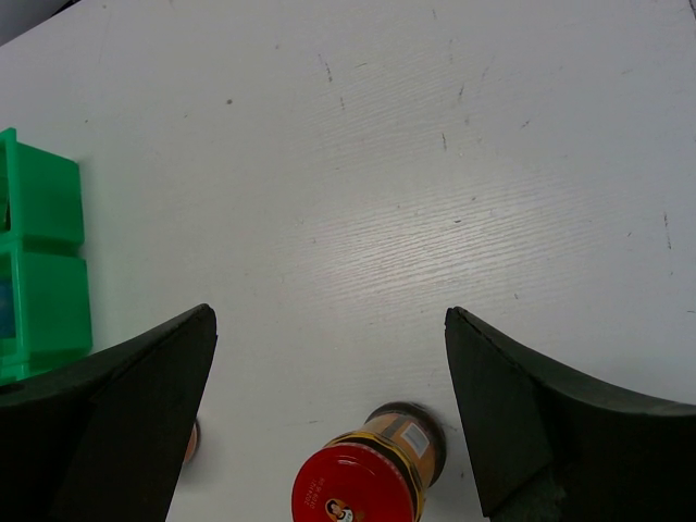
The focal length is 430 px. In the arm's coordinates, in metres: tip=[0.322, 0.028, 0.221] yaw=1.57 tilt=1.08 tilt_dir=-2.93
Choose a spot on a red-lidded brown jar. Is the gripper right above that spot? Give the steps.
Red-lidded brown jar: at (358, 488)
Going straight down, the gripper lands at: (435, 324)
Offset right in the image ≈ -0.017 m
Offset up in the image ≈ -0.084 m
Image right, in the arm's axes = (cos(yaw), sin(yaw)) = (cos(1.57), sin(1.57)) = (0.001, 1.000)
Image up, in the arm's axes = (-sin(yaw), cos(yaw)) = (-1.000, 0.001)
Move = offset right × image right + offset up × image up = -0.017 × (0.001, 1.000) + (-0.084) × (-1.000, 0.001) = (0.084, -0.017) m
Target = tip + move = (0.322, 0.028) + (0.084, -0.017) = (0.406, 0.011) m
Length of the move = √(0.084² + (-0.017)²) = 0.086 m
Lined up (within 0.02 m)? 0.086 ≥ 0.02, so no
